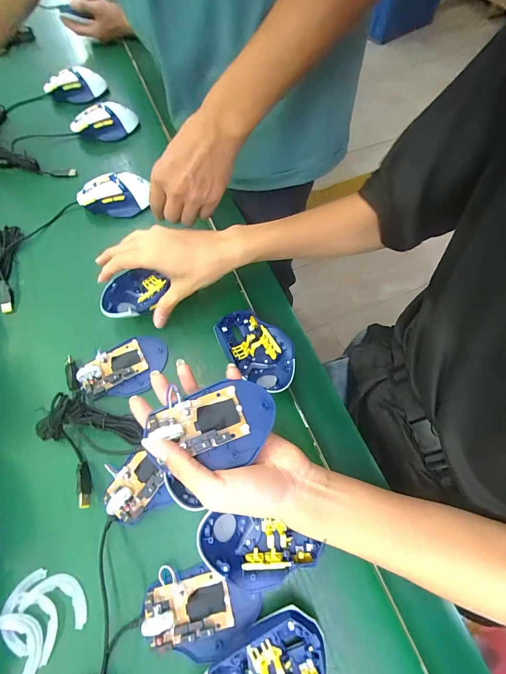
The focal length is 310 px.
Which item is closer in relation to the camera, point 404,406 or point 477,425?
point 477,425

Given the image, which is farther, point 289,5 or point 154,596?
point 154,596

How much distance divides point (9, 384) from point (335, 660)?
49.0 cm

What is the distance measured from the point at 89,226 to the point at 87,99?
0.338 metres

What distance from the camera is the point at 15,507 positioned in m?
0.356

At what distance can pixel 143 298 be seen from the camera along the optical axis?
1.326 ft

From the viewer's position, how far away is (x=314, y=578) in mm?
308

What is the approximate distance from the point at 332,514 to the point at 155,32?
616mm

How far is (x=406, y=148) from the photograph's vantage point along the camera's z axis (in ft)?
1.028

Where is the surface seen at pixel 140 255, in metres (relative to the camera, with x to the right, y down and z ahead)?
(-0.124, -0.089, 0.342)

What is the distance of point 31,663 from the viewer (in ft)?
0.921

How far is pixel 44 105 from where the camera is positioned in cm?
63.4

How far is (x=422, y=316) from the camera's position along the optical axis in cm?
33.4

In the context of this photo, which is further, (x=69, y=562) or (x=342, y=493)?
(x=69, y=562)

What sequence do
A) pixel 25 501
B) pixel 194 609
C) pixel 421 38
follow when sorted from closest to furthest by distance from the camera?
1. pixel 194 609
2. pixel 25 501
3. pixel 421 38

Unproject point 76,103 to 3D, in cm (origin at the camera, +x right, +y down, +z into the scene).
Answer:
(-36.5, -48.4, 64.5)

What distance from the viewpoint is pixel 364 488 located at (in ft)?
0.898

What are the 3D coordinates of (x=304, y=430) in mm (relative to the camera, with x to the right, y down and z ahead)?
(62, 112, 373)

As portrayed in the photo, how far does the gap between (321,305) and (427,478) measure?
100.5 centimetres

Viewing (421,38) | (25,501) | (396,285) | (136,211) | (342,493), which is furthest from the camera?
(421,38)

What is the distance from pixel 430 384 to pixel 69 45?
1.076 meters

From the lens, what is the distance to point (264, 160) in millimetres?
431

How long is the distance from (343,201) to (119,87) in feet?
2.723
